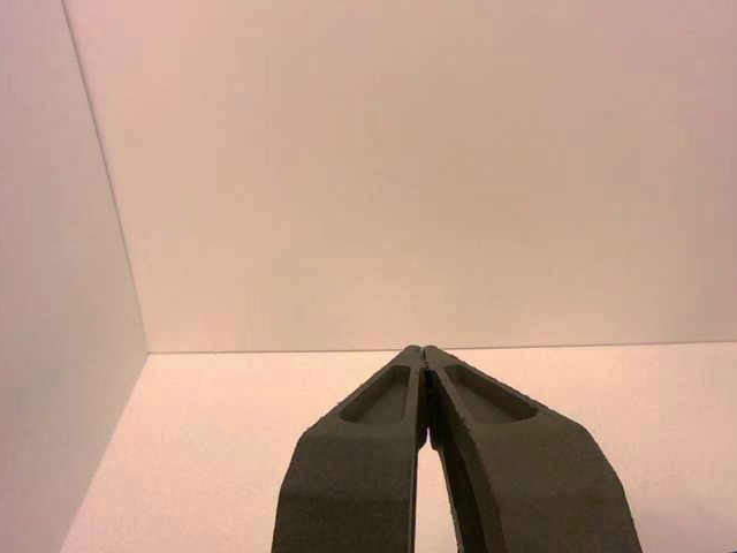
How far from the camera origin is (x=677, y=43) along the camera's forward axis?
1.762 ft

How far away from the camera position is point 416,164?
0.593 m

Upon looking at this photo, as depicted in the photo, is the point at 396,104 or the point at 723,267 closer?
the point at 396,104

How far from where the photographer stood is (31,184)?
0.448 metres

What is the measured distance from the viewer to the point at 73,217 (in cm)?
51.4

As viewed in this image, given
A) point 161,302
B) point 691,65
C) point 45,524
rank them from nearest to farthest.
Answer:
point 45,524
point 691,65
point 161,302

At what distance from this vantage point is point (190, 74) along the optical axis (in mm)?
527

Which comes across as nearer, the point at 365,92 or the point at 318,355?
the point at 365,92

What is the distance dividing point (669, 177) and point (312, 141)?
1.490ft

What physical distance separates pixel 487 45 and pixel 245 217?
339mm

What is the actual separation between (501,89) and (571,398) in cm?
41.6

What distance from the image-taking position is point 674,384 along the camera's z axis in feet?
2.284

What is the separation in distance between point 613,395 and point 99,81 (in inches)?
28.96

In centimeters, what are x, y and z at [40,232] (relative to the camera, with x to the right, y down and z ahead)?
(-29.8, -4.0, 46.4)

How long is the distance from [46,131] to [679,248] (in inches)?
30.28

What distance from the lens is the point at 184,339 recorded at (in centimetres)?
71.0

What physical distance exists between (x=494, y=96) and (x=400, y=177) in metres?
0.141

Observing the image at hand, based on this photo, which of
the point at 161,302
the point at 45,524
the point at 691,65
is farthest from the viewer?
the point at 161,302

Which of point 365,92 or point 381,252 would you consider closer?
point 365,92

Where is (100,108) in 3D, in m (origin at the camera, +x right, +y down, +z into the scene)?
(-0.283, -0.178, 0.539)

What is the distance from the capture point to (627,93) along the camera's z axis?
563mm

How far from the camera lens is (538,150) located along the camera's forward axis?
0.592 meters

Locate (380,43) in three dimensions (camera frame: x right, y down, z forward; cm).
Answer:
(1.3, -24.4, 52.1)
